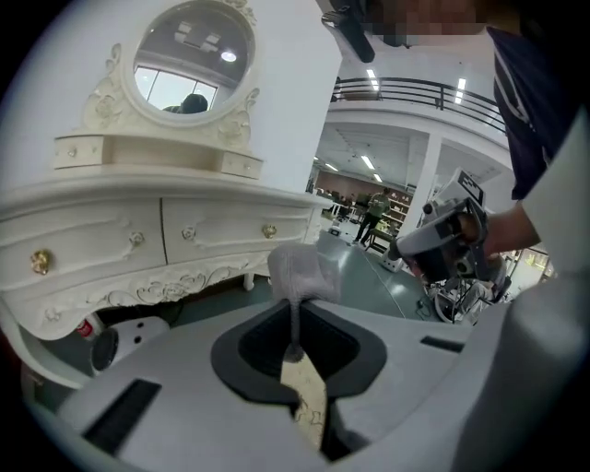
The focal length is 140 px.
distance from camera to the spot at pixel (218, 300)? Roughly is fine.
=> 76 cm
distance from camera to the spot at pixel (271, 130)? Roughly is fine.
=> 62 cm
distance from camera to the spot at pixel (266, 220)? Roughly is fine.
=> 30 cm
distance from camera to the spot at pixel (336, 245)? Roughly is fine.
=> 237 cm
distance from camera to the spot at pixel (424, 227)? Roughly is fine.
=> 13 cm
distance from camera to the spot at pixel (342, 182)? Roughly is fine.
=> 561 cm
